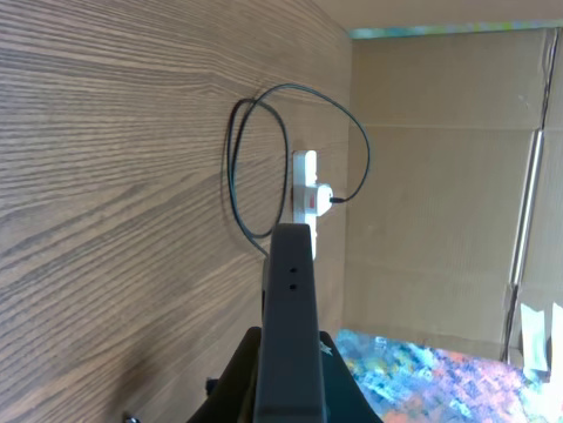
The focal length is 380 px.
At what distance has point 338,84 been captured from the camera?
2.810 feet

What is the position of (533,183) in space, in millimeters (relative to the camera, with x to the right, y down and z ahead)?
(577, -63, 848)

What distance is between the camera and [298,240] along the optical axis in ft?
0.358

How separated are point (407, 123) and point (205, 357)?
0.736m

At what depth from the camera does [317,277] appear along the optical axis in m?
0.837

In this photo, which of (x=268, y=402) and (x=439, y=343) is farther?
(x=439, y=343)

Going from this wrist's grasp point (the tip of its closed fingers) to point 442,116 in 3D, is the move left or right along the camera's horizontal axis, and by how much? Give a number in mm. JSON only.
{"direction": "right", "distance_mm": 383}

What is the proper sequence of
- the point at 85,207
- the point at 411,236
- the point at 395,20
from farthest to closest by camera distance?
the point at 411,236
the point at 395,20
the point at 85,207

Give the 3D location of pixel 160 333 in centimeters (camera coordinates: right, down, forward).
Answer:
(-11.6, 11.6, 36.7)

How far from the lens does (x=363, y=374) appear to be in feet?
3.755

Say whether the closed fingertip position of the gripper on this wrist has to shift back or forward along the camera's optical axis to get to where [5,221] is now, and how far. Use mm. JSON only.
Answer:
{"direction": "forward", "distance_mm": 133}

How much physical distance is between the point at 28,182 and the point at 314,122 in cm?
55.7

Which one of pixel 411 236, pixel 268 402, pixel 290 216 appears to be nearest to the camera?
pixel 268 402

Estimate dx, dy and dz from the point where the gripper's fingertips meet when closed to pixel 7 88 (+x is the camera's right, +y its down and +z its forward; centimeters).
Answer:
(-16.0, -10.5, 12.8)

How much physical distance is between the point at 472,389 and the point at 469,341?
152 mm

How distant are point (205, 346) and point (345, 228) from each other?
0.664 meters

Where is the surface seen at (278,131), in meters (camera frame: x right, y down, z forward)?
(-0.004, -0.122, 0.580)

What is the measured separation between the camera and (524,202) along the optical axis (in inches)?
33.97

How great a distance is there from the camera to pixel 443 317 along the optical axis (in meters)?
0.997

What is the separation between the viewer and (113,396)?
0.320 m

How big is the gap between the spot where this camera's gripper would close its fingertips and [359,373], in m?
1.173

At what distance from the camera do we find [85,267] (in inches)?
11.14

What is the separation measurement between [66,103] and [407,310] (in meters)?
0.979

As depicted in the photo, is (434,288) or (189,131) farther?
(434,288)

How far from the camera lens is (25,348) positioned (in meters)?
0.246

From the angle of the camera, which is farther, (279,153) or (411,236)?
(411,236)

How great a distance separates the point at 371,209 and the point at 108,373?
2.656 ft
